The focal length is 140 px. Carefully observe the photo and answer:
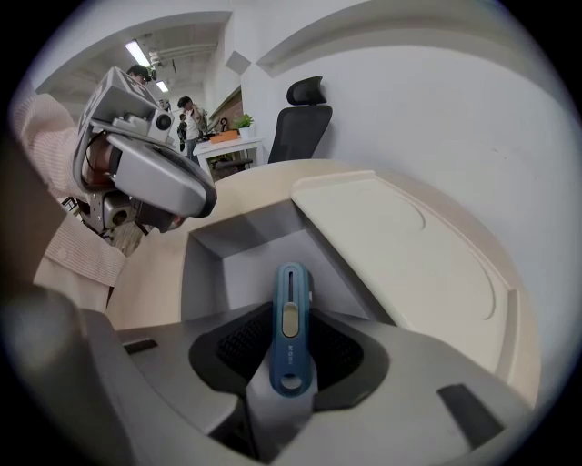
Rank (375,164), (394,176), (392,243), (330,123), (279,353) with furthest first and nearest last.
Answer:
(330,123), (375,164), (394,176), (392,243), (279,353)

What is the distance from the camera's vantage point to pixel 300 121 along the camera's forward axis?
2.490 ft

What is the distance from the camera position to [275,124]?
3.714 ft

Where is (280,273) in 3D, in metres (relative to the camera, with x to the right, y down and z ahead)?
(-0.009, 0.034, 0.115)

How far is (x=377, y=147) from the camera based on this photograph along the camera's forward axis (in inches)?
21.91

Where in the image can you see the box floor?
(255, 273)

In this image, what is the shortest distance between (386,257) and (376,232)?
2.9 cm

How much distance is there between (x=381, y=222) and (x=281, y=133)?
3.285ft

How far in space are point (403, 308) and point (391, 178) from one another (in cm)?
55.7

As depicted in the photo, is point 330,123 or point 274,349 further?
point 330,123

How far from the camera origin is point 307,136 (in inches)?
30.03

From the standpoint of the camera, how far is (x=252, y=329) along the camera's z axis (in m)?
0.08

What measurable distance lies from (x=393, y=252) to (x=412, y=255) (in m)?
0.02

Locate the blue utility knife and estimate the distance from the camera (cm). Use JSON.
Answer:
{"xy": [292, 319], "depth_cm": 9.7}

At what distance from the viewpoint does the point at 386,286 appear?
8.3 cm

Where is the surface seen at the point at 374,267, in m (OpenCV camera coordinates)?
(0.064, 0.026, 0.095)

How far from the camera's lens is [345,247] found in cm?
11.1

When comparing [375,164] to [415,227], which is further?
[375,164]

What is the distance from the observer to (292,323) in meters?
0.10
